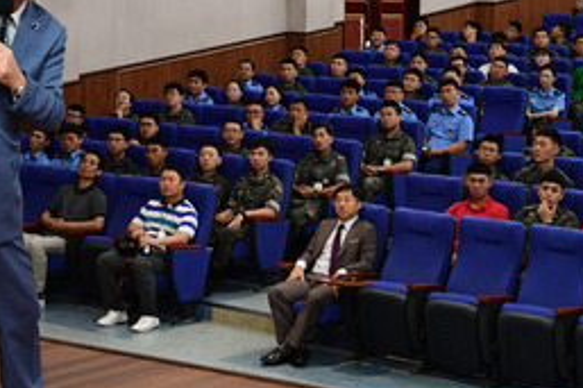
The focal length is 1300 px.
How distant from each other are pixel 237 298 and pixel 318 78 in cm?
378

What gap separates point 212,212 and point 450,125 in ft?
7.95

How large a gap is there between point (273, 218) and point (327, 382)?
1.66 m

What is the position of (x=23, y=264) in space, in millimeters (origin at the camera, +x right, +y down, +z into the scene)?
(-617, 160, 3111)

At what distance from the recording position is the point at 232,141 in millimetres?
8697

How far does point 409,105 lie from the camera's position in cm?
936

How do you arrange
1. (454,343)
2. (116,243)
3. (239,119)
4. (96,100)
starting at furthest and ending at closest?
(96,100)
(239,119)
(116,243)
(454,343)

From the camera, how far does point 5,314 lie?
3.12 meters

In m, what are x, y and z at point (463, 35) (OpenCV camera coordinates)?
(1.70, -1.56, 12.68)

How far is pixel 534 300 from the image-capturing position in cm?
589

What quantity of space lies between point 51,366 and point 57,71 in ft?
4.55

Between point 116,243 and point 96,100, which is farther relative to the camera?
point 96,100

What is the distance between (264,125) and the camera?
31.4 ft

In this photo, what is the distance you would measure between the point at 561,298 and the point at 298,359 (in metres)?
1.36

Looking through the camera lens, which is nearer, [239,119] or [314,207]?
[314,207]

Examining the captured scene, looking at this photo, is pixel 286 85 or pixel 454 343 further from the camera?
pixel 286 85

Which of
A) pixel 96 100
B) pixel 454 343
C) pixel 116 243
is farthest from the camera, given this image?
pixel 96 100

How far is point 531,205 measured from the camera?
675 cm

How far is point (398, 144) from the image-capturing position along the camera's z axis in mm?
8355

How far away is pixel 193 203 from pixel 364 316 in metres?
1.48

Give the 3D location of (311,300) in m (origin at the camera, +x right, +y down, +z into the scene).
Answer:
(0.10, 0.51, 6.37)

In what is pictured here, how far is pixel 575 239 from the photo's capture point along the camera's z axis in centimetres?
581

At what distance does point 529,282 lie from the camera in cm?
593
